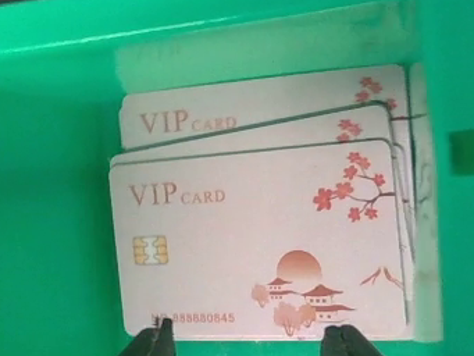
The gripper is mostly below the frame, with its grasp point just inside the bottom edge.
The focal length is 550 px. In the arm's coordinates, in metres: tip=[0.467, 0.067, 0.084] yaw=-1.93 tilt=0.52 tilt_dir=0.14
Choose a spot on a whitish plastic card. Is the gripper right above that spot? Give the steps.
Whitish plastic card: at (255, 245)
Going straight down, the gripper lands at: (306, 277)
Offset right in the image: about -0.015 m
Offset up in the image: about 0.009 m
Image right, in the arm's axes = (cos(yaw), sin(yaw)) = (cos(-1.93), sin(-1.93)) = (-0.352, -0.936)
Image up, in the arm's axes = (-sin(yaw), cos(yaw)) = (0.936, -0.352)
Move = offset right * image right + offset up * image up = -0.015 * (-0.352, -0.936) + 0.009 * (0.936, -0.352) = (0.014, 0.011) m
New position = tip + move = (0.467, 0.067) + (0.014, 0.011) = (0.481, 0.078) m
Length of the move = sqrt(0.014^2 + 0.011^2) = 0.018 m
Lined up (within 0.02 m)? 0.018 < 0.02, so yes
